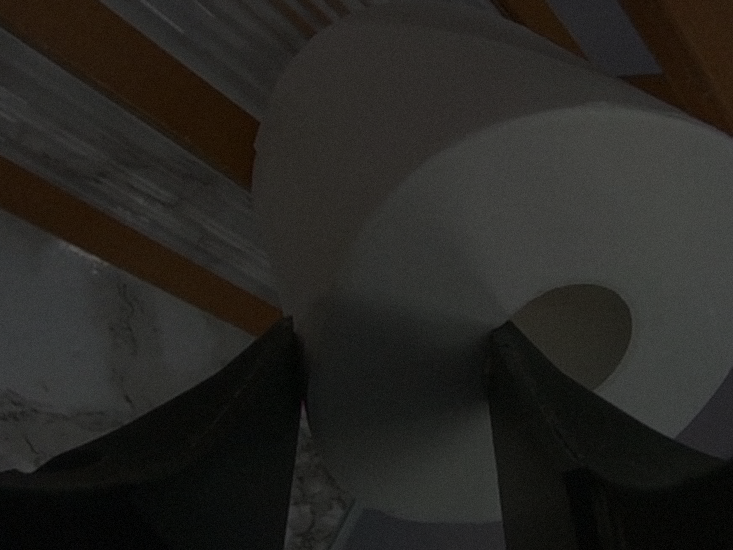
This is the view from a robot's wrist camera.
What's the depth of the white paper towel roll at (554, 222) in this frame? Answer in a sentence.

From where the picture was taken, the white paper towel roll at (554, 222) is about 12 centimeters away.

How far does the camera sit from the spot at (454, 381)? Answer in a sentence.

The z-distance from the camera to the spot at (454, 381) is 14 centimeters.

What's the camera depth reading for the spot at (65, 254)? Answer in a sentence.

As far as I can tell, the spot at (65, 254) is 34 centimeters from the camera.

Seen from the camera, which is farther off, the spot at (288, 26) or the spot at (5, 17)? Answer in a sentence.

When the spot at (288, 26) and the spot at (5, 17) are compared by camera distance, the farther is the spot at (288, 26).

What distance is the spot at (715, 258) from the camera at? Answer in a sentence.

The z-distance from the camera to the spot at (715, 258) is 13 centimeters.

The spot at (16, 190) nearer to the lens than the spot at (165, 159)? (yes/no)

Yes.

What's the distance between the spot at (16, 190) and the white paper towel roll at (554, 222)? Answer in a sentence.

The real-world distance between the spot at (16, 190) and the white paper towel roll at (554, 222) is approximately 26 centimeters.

